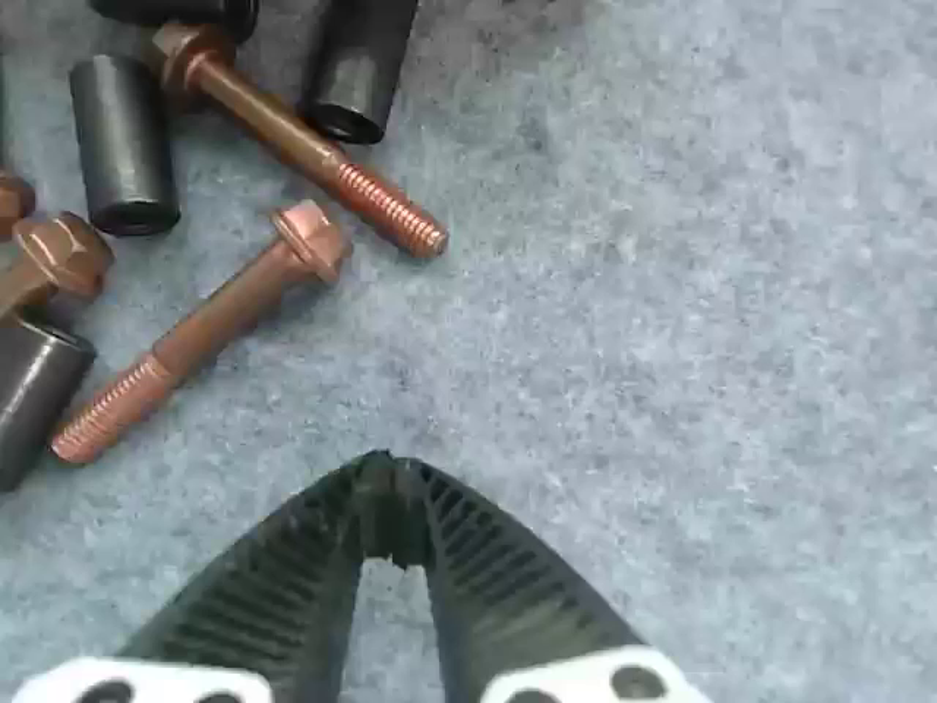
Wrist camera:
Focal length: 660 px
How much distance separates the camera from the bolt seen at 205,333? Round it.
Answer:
13 centimetres
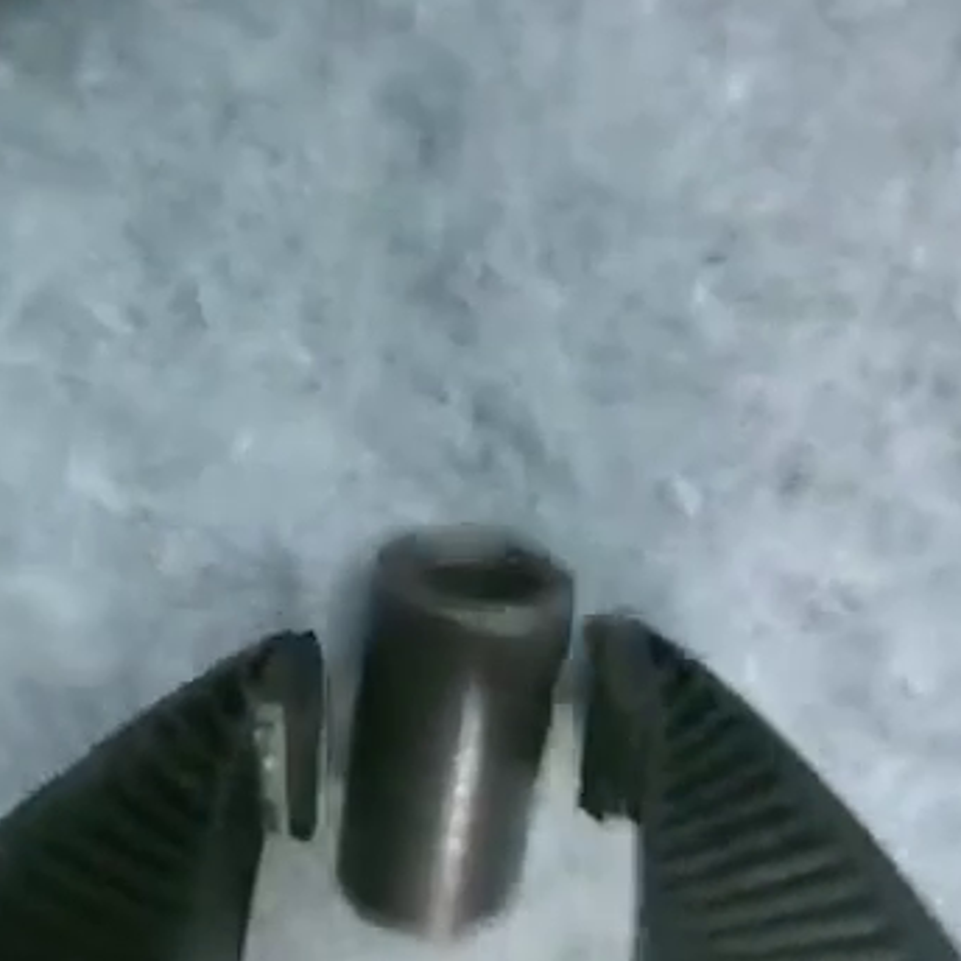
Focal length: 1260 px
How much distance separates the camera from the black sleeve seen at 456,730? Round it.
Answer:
11 centimetres
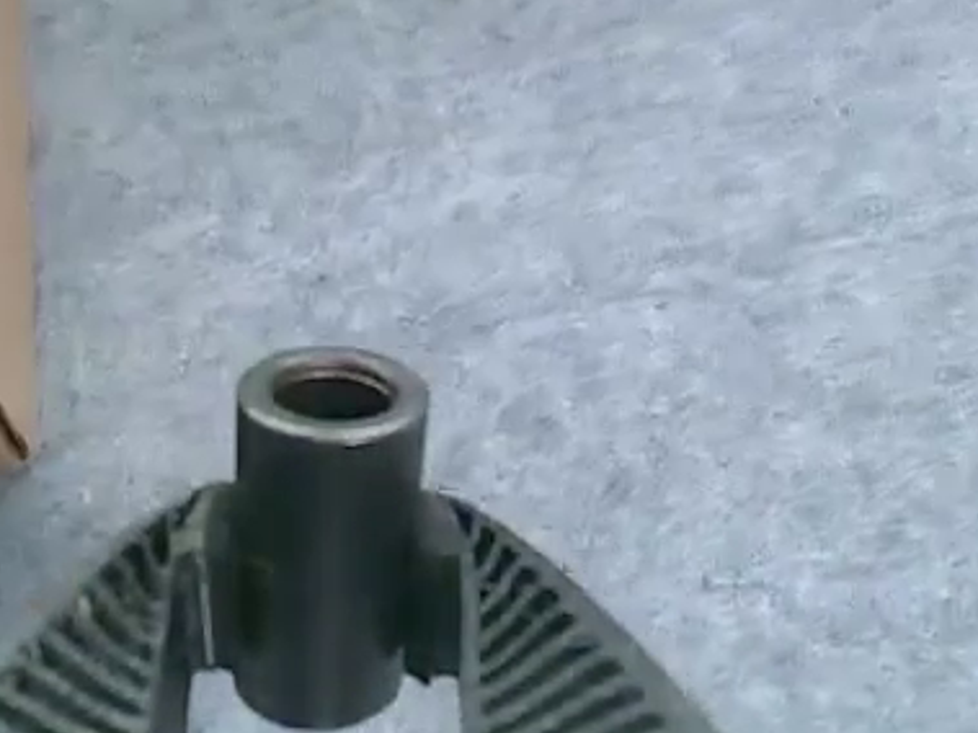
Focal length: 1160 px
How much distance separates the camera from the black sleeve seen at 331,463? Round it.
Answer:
11 centimetres
